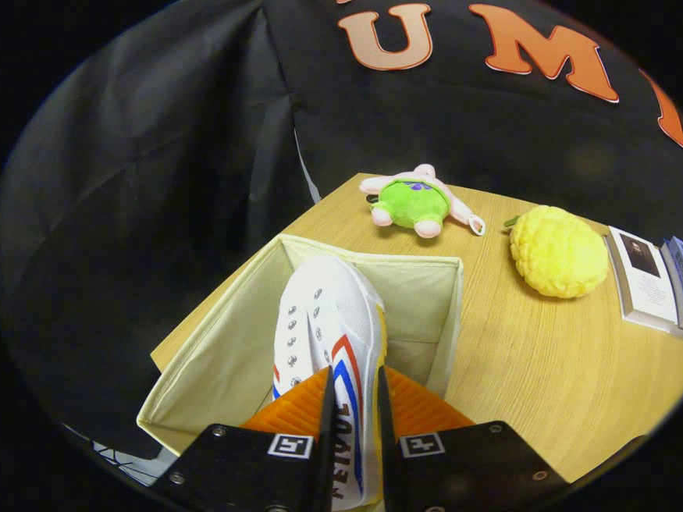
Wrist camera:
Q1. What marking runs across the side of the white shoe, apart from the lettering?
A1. Red and blue stripes

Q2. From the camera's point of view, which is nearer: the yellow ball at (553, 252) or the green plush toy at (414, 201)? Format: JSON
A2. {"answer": "yellow ball"}

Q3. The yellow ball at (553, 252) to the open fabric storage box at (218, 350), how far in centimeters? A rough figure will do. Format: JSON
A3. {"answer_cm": 41}

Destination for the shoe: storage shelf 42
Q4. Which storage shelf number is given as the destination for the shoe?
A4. The shoe is to go to storage shelf 42.

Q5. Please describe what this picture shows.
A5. A gripper is holding a shoe over an open fabric box on a wooden table, with a plush toy, a round bumpy object and books nearby, and a dark cloth bearing large letters behind them.

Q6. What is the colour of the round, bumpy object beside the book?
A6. The round, bumpy object is yellow.

